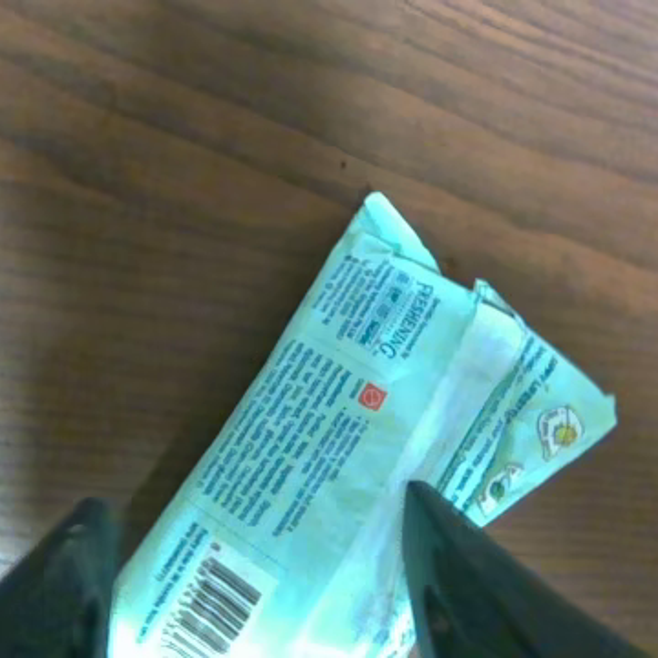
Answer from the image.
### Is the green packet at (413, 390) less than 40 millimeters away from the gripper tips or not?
no

